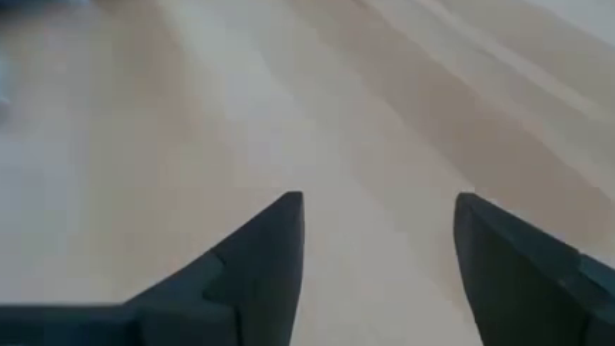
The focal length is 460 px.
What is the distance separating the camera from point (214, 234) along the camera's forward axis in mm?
264

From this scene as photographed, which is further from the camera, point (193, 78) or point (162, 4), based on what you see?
point (162, 4)

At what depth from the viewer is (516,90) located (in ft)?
0.926

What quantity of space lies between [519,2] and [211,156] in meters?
0.260

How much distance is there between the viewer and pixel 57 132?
0.363m

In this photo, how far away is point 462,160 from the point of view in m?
0.257

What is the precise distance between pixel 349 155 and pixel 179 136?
12.5cm

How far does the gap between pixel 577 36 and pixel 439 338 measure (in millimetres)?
234

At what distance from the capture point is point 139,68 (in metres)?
0.397

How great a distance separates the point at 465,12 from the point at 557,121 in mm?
133

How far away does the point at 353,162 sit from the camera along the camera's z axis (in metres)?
0.275

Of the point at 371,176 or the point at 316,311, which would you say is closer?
the point at 316,311

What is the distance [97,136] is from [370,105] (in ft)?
0.664

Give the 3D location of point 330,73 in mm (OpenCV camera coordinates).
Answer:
(17, -73, 335)

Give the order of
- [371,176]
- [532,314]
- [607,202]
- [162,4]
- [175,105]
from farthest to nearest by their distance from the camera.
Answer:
[162,4]
[175,105]
[371,176]
[607,202]
[532,314]

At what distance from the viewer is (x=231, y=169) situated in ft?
0.966

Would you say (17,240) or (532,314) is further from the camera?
(17,240)

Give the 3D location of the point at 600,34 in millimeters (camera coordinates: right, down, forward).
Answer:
(201, -95, 298)

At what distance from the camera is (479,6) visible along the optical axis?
1.146 feet

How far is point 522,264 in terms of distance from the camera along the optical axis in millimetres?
74

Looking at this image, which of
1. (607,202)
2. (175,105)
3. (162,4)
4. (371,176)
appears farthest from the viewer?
(162,4)

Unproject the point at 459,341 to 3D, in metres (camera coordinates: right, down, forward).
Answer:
(0.065, 0.071, 0.196)

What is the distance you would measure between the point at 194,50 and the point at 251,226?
0.341 meters
